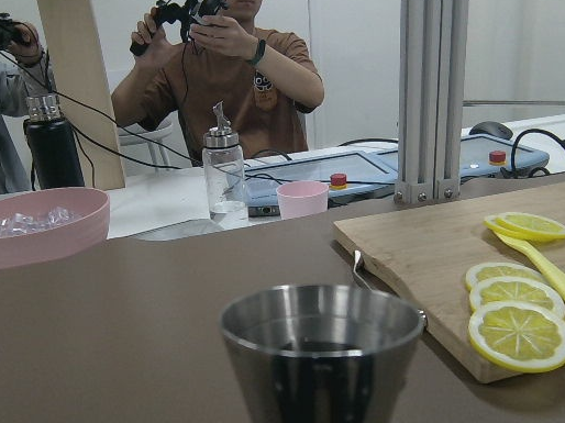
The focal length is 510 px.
Query: Camera distance of the jigger at (321, 387) (cm)? No need to be exact. Leave out the unit.
Result: 13
Query: From where this photo was taken, how far away is the spot at pixel (237, 28) (cm)? No need to be exact. Leave out the unit.
Result: 120
